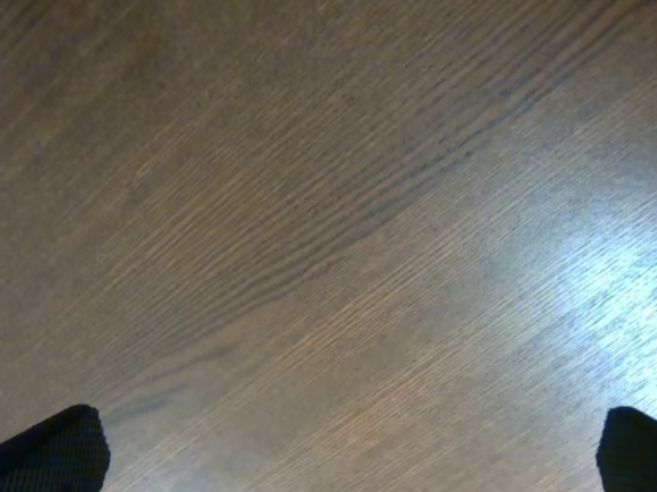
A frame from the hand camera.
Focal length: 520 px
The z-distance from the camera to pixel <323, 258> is 257 mm.
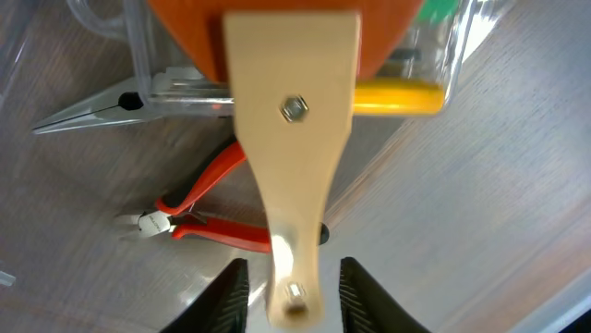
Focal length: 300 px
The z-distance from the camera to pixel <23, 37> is 117 mm.
